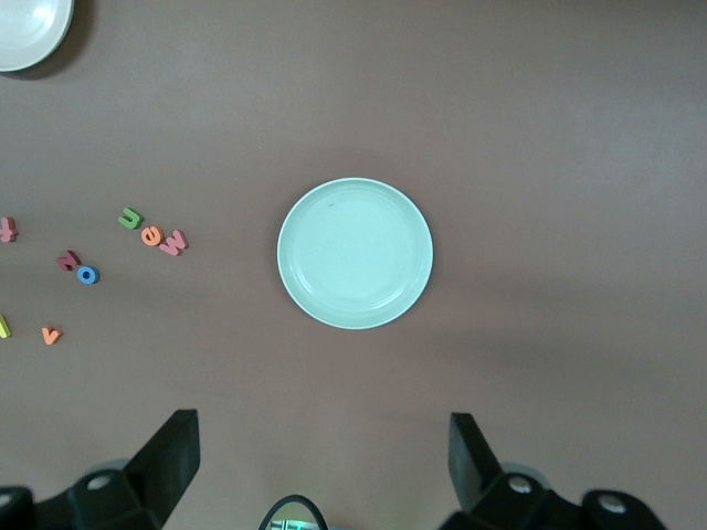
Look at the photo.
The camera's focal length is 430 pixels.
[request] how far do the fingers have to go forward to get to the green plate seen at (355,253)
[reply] 41 cm
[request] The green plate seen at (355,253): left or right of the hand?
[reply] right
